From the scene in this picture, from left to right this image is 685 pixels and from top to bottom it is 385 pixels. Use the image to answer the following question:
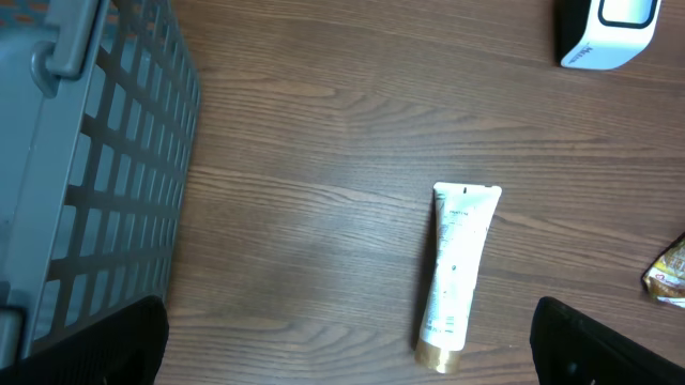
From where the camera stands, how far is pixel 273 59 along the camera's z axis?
0.43 m

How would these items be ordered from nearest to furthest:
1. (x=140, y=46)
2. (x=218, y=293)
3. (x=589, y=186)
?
(x=140, y=46) < (x=218, y=293) < (x=589, y=186)

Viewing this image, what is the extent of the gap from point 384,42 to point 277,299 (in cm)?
34.7

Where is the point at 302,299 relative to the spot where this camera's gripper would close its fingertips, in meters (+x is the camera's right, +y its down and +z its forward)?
(-0.047, 0.089, 0.306)

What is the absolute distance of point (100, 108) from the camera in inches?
7.04

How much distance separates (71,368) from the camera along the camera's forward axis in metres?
0.06

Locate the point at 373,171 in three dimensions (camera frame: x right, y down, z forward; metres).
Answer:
(0.035, -0.027, 0.427)

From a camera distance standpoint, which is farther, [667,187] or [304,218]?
[667,187]

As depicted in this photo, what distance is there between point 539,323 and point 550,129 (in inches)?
17.89

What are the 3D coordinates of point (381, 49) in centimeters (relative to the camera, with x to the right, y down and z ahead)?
(4.8, -18.5, 44.7)

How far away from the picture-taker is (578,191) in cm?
45.5

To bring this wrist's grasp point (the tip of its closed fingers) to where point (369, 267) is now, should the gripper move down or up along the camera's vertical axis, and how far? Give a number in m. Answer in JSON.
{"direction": "down", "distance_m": 0.055}

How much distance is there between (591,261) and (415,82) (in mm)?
325

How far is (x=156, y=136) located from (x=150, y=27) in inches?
3.09

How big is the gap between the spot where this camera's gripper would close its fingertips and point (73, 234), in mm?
154

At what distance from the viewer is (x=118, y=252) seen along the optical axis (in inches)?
8.81

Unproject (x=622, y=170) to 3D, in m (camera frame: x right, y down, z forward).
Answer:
(0.377, -0.031, 0.465)

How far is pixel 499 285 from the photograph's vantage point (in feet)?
1.41

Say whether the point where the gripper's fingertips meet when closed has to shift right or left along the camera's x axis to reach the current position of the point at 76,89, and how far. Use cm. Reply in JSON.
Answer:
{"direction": "left", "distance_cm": 12.0}

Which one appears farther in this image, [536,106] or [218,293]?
[536,106]

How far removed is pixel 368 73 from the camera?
44.1 centimetres

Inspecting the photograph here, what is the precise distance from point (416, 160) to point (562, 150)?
0.662ft

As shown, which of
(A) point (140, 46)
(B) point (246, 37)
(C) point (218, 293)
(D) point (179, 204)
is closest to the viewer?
(A) point (140, 46)

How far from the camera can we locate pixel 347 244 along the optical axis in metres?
0.41

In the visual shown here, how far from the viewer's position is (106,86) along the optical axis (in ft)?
0.60

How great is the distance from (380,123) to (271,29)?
0.18 metres

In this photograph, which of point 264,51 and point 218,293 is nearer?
point 218,293
